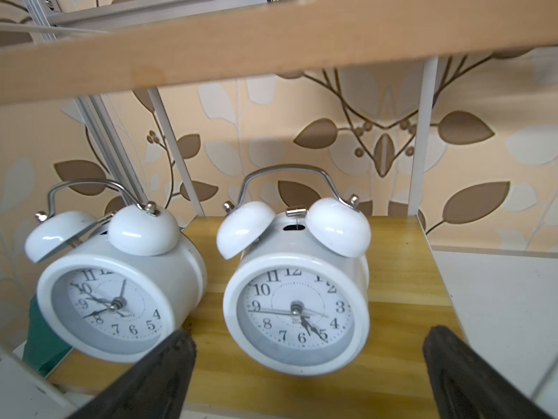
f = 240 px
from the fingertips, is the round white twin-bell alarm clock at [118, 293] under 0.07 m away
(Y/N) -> N.
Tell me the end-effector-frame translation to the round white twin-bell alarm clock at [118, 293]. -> 0.120 m to the left, then 0.025 m down, then 0.049 m forward.
